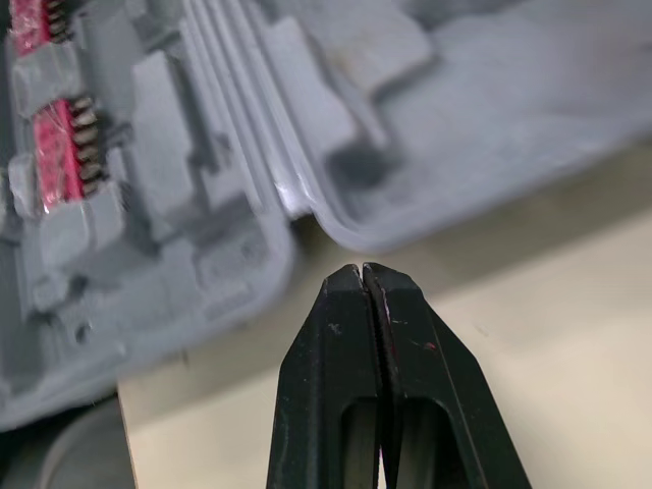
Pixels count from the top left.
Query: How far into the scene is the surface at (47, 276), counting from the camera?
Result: 144mm
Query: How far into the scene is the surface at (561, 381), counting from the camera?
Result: 98mm
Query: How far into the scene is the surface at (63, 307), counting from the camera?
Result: 144mm
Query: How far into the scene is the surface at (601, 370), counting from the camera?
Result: 96mm
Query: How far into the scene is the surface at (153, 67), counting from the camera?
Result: 148mm
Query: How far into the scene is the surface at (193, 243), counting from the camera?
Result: 132mm
